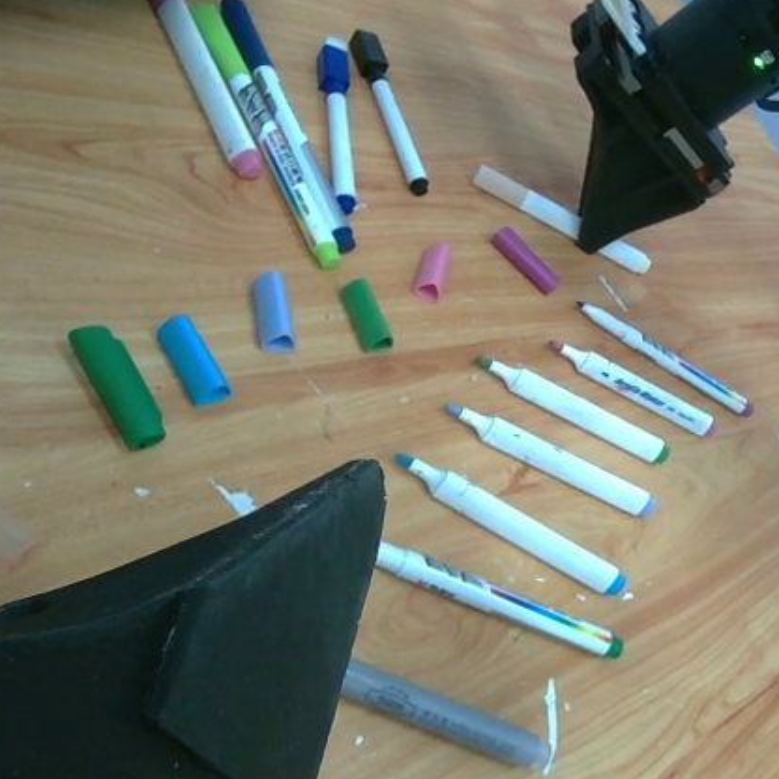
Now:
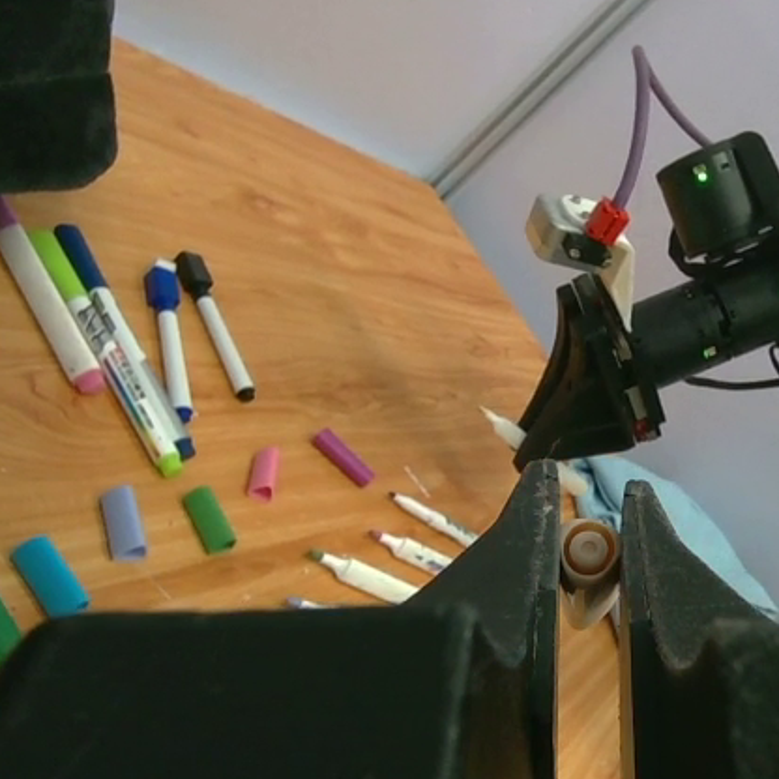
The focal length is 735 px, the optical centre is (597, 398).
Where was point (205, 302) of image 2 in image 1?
[380, 86]
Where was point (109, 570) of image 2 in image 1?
[257, 358]
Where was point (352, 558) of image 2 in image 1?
[526, 369]
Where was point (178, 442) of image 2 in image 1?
[337, 232]
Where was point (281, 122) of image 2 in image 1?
out of view
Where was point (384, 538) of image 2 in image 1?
[566, 350]
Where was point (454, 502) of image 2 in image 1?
[654, 319]
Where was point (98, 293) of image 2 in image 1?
[261, 71]
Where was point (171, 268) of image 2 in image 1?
[342, 47]
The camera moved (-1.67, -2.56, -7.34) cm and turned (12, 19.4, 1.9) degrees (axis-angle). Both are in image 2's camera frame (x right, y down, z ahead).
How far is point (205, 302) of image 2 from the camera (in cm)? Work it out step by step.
Same point in image 1: (380, 86)
Lens distortion: small
With the camera's turn undone = (380, 86) rotated by (-12, -19.4, -1.9) degrees = (84, 231)
Disparity in x = 84 - 205 = -121 px
Pixels from centre = 84 - 597 = -513 px
Depth = (focal length * move right - pixels from centre * move ahead) / disparity = (735 * (-1.67) - (-513) * (-7.34)) / (-121) = (-1227.45 - 3765.42) / (-121) = -4992.87 / (-121) = 41.3 cm
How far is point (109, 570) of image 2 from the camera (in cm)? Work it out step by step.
Same point in image 1: (257, 358)
Lens distortion: too large to triangulate
Depth by eye ≈ 28.4 cm
